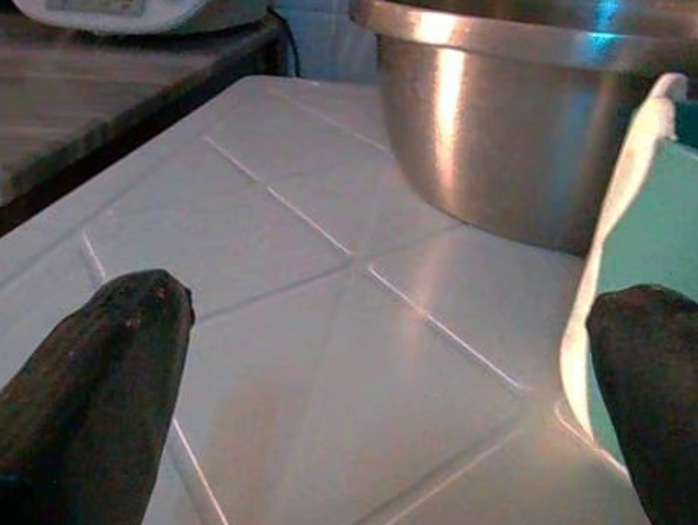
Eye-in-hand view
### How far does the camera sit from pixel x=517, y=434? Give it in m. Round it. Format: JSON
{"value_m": 0.17}

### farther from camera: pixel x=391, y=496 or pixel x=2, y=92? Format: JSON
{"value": "pixel x=2, y=92"}

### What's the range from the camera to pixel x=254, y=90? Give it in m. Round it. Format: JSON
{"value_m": 0.54}

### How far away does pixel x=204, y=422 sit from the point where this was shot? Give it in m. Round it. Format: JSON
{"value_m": 0.17}

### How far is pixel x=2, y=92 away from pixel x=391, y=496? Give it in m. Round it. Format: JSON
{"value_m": 0.46}

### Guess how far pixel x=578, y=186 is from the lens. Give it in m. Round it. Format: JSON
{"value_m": 0.26}

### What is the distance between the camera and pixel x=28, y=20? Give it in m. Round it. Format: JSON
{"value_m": 0.77}

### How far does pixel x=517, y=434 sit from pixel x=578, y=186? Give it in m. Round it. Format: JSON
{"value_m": 0.13}

